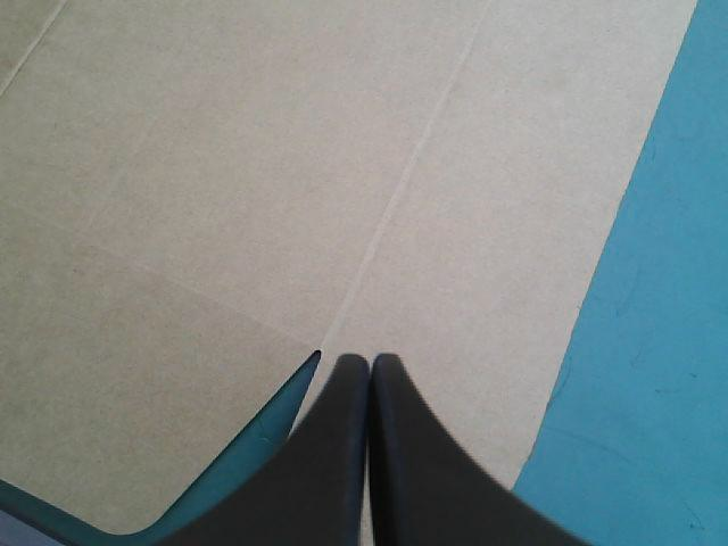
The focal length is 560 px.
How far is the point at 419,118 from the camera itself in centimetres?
27.8

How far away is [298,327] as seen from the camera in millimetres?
252

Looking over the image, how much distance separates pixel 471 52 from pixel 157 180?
0.549 feet

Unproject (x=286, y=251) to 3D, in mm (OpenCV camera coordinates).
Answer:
(-35, 2, 259)

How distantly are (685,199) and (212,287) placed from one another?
23.0 centimetres

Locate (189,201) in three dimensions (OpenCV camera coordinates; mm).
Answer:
(-80, -21, 261)

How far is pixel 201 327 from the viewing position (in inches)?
9.81

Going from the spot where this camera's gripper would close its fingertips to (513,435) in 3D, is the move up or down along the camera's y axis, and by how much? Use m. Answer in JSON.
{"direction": "down", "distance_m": 0.050}

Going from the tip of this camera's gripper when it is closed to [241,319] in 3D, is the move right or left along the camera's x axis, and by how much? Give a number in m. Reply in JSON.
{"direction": "left", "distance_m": 0.055}

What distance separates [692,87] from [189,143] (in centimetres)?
25.4

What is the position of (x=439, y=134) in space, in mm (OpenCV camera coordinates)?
(38, -55, 276)

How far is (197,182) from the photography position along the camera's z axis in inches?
10.38

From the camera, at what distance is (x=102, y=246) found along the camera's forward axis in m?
0.25

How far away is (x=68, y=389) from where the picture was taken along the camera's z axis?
0.787 feet

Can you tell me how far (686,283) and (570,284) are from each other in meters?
0.06

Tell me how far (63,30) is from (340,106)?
5.51 inches

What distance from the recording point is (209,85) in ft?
0.90

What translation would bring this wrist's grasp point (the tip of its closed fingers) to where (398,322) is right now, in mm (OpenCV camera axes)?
(15, 2, 133)

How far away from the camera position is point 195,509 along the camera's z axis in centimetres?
23.4

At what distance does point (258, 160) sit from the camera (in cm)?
26.8

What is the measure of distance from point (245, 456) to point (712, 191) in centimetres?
25.3

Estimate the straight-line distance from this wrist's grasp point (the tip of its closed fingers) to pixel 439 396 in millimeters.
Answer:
135
